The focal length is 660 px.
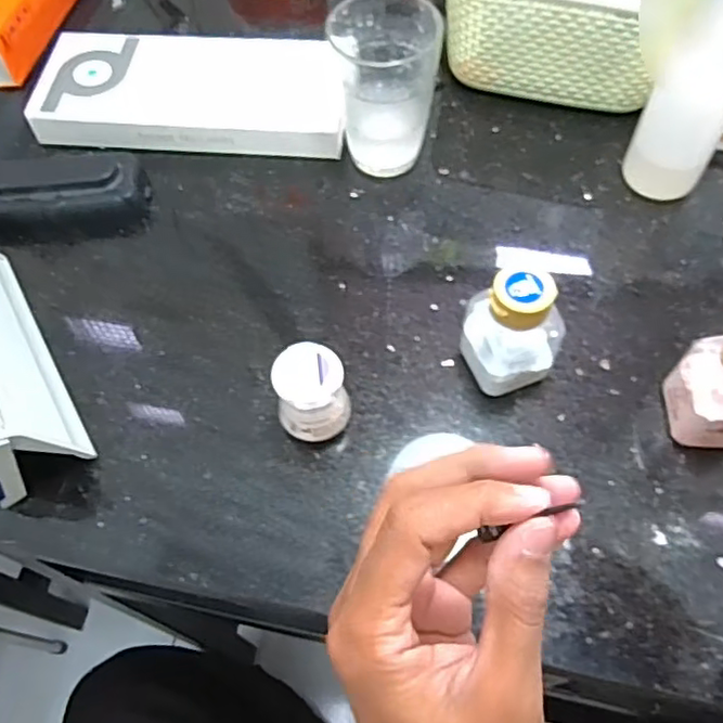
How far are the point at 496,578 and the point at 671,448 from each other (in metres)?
0.195

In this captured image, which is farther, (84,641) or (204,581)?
(84,641)

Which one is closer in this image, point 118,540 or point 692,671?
point 692,671

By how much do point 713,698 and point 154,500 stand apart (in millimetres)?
283

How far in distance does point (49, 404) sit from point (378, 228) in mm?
224

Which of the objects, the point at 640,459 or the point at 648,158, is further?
the point at 648,158

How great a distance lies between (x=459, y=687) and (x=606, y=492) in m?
0.171

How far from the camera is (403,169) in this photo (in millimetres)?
453

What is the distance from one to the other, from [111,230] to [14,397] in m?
0.141

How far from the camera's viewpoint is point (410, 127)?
42.6 centimetres

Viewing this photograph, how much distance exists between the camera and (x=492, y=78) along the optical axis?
0.473 metres

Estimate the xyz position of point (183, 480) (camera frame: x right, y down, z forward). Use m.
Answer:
(-0.094, 0.064, 0.348)

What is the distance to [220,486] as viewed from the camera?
1.136 feet

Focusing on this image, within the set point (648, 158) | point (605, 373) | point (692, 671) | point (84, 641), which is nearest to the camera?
point (692, 671)

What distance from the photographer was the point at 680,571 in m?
0.317

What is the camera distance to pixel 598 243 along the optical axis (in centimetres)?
41.8

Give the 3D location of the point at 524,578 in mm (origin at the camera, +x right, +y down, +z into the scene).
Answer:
(50, 66, 199)

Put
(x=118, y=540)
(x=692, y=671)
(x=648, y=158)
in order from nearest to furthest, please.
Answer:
(x=692, y=671) < (x=118, y=540) < (x=648, y=158)

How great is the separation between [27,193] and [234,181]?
0.131m

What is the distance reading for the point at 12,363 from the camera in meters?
0.355

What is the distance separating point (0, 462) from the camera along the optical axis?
0.319 m

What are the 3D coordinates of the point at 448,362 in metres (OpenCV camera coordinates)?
(0.050, 0.001, 0.379)

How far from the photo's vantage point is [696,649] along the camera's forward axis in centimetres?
29.8
